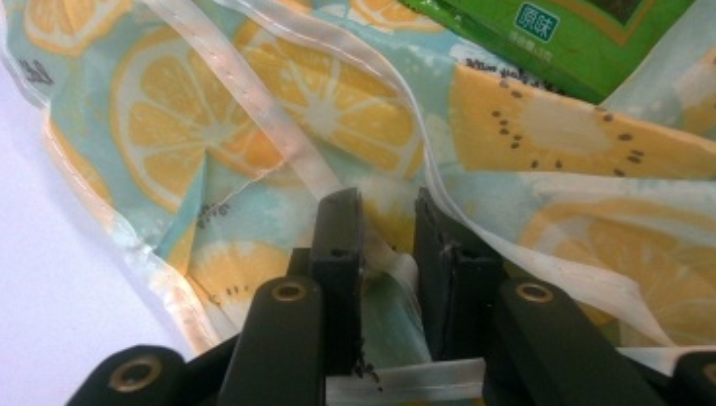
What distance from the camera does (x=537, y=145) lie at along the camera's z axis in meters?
0.097

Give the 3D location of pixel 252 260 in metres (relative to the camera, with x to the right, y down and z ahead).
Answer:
(-0.026, 0.014, 0.105)

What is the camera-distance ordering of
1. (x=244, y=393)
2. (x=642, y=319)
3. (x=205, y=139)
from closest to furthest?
1. (x=244, y=393)
2. (x=642, y=319)
3. (x=205, y=139)

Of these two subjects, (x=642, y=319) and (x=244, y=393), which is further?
(x=642, y=319)

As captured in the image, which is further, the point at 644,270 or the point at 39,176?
the point at 39,176

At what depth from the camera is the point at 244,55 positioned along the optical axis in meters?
0.118

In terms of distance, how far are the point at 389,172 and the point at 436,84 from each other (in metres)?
0.024

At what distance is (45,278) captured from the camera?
12.1 cm

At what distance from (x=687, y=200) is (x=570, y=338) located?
50 mm

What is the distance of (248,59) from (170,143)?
0.109 feet

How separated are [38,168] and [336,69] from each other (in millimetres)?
100

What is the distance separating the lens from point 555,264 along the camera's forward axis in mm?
91

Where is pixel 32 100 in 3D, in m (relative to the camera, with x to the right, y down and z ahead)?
(-0.115, -0.036, 0.145)

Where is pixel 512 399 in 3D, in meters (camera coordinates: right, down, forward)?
(0.024, 0.030, 0.066)

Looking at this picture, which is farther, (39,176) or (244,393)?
(39,176)

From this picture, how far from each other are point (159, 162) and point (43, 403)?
0.226 ft

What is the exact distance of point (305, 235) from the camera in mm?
107

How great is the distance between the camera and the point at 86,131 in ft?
0.406

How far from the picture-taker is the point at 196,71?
12.0 centimetres

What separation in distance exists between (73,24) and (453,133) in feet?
0.397

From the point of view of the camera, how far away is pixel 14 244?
12.7 cm

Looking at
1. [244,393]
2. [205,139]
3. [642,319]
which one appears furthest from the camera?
[205,139]

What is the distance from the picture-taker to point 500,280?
7.5 centimetres
